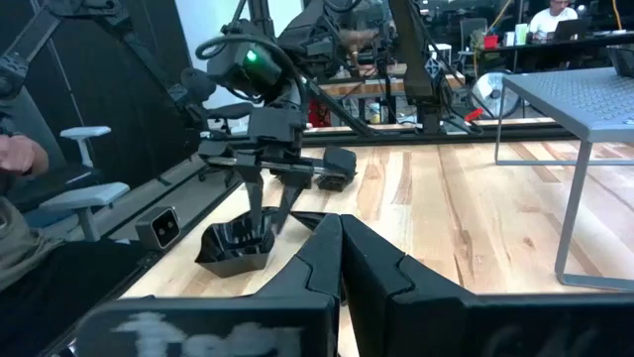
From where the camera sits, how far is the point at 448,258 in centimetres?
35.7

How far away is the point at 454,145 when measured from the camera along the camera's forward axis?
692 mm

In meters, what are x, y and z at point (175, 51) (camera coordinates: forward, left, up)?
(2.987, 1.310, 1.202)

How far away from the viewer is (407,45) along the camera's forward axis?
2.015ft

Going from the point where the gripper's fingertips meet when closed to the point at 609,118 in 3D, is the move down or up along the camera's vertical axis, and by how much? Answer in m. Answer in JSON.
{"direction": "up", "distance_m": 0.069}

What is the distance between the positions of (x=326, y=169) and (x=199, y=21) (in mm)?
3500

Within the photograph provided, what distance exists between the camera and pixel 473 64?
3.429 m

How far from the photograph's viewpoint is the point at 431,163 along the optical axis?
615 millimetres

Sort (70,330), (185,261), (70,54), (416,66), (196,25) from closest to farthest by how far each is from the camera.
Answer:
(70,330)
(185,261)
(416,66)
(70,54)
(196,25)

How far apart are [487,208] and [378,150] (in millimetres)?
315

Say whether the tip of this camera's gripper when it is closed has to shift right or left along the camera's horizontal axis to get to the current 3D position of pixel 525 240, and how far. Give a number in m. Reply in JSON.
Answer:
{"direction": "right", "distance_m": 0.230}

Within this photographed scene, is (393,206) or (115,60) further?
(115,60)

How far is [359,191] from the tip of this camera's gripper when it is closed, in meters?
0.436

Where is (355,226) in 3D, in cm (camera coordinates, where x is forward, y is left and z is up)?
(9.3, -1.1, -1.4)

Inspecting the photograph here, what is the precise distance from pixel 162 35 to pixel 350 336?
326.7cm

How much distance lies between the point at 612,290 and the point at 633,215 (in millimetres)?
163

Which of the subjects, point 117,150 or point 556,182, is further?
point 117,150

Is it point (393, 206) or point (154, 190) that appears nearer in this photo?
point (393, 206)

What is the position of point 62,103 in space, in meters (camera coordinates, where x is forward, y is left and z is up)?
(2.259, 1.796, 0.540)

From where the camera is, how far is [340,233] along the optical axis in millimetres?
89

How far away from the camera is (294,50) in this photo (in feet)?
1.323

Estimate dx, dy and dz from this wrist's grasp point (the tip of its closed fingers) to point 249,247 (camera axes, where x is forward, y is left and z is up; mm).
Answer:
(272, 90, -61)

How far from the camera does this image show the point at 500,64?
3386mm

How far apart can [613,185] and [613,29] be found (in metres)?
4.049

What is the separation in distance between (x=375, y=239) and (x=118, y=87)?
3028 millimetres

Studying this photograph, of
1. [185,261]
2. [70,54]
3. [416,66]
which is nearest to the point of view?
[185,261]

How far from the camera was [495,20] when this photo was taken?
10.625 feet
